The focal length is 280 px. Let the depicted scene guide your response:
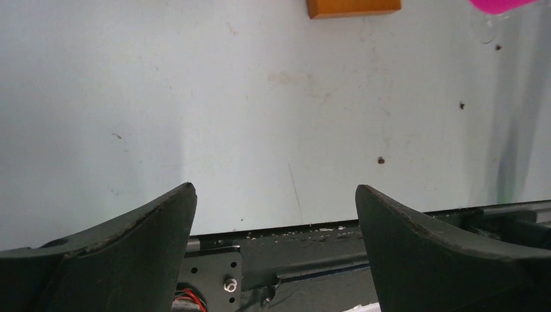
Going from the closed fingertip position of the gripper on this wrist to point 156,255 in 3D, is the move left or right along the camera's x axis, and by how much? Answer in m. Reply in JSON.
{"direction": "left", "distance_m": 0.042}

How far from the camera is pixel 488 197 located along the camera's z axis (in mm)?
493

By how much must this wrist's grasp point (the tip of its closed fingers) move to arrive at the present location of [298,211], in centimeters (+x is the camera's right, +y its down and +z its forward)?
(2.7, 4.7, 18.0)

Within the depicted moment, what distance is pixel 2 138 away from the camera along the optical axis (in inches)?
8.28

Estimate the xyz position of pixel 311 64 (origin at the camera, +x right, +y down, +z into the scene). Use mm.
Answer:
(38, -103, 312)

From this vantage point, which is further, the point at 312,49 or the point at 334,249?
the point at 334,249

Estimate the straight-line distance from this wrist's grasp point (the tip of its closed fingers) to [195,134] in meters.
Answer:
0.147

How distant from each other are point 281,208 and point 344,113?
13.7 centimetres

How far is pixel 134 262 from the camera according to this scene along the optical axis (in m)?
0.087

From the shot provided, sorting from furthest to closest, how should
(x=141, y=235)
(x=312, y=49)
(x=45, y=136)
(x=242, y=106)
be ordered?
(x=312, y=49), (x=242, y=106), (x=45, y=136), (x=141, y=235)

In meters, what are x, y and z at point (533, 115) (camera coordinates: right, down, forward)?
(0.484, -0.078, 0.523)

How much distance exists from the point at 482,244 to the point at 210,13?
10.72 inches

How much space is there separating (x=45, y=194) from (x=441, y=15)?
0.505 m

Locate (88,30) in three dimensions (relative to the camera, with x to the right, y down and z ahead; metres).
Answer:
(-0.153, -0.102, 0.223)

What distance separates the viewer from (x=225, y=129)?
0.281m

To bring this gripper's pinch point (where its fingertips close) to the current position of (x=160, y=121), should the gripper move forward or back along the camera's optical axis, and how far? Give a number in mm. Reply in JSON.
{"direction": "forward", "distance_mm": 105}

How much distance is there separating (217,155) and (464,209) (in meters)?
0.434

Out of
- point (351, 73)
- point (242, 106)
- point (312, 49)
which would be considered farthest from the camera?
point (351, 73)

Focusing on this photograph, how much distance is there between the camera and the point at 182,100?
0.854ft

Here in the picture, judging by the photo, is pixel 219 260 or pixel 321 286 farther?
pixel 321 286

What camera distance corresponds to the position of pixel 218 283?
29.3 centimetres

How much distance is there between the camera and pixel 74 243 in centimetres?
7.4

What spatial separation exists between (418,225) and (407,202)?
35.4 cm

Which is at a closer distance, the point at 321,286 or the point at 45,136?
the point at 45,136

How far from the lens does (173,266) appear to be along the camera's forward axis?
11.9 centimetres

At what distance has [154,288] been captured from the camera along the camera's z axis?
100 mm

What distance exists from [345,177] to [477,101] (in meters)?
0.279
